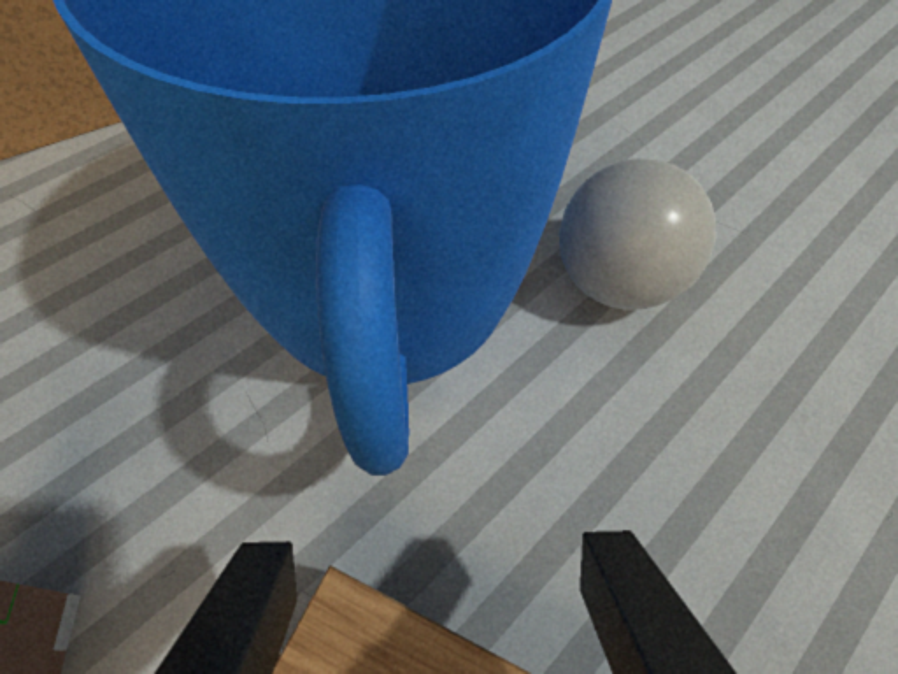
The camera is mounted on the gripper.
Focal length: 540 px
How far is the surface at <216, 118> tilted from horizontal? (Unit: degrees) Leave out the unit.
90

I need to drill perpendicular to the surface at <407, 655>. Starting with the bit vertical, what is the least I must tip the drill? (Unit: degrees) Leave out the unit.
0

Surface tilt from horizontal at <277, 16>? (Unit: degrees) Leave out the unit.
88

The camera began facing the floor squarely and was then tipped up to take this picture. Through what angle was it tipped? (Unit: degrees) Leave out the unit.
31

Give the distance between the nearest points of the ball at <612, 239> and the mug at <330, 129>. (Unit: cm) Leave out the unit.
0.8

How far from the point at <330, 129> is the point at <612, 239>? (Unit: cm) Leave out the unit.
8.3

